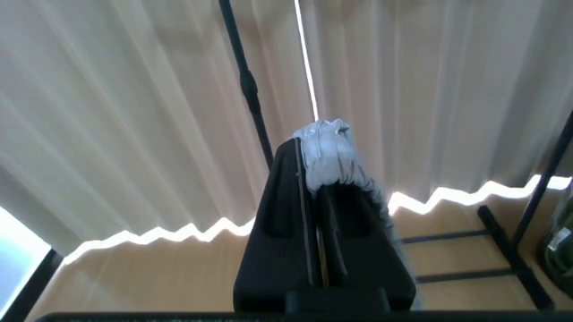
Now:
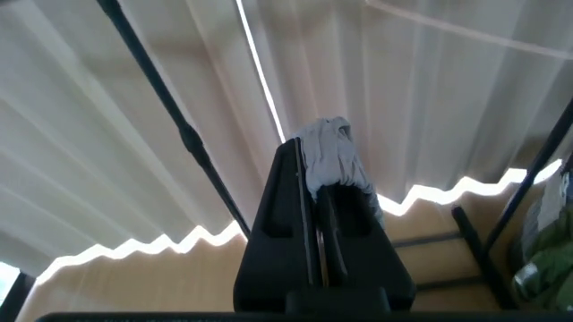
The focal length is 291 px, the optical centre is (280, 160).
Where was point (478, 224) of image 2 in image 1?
[505, 222]
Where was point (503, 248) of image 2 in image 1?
[532, 246]
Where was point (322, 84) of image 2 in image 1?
[358, 69]
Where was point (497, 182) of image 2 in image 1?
[523, 186]
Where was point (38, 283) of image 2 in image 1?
[64, 263]
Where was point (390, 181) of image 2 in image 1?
[415, 180]
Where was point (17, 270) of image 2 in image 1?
[48, 246]
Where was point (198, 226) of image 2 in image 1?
[223, 217]
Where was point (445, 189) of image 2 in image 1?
[470, 191]
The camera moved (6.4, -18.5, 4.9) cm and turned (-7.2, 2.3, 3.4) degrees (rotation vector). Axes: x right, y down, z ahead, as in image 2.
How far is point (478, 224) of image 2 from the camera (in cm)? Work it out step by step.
Same point in image 1: (505, 222)
Lens distortion: too large to triangulate
Depth by eye ≈ 105.8 cm
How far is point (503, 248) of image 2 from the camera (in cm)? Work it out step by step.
Same point in image 1: (532, 246)
Lens distortion: too large to triangulate
Depth by eye ≈ 97.8 cm
